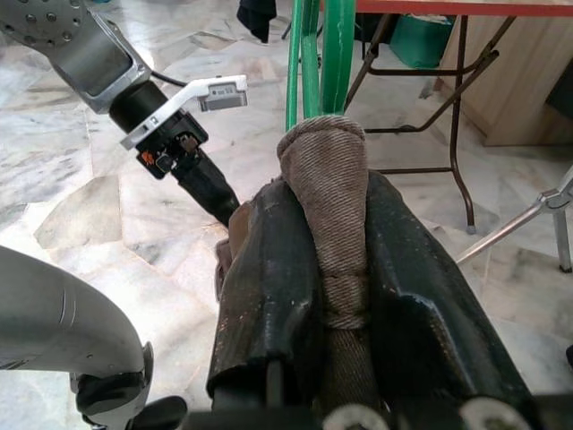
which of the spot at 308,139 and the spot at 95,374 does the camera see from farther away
spot at 95,374

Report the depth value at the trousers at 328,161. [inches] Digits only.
2.7

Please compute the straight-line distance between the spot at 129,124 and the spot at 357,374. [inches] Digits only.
11.4

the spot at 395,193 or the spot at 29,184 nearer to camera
spot at 395,193

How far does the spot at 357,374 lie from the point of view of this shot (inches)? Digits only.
2.5

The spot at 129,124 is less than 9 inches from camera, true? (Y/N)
N

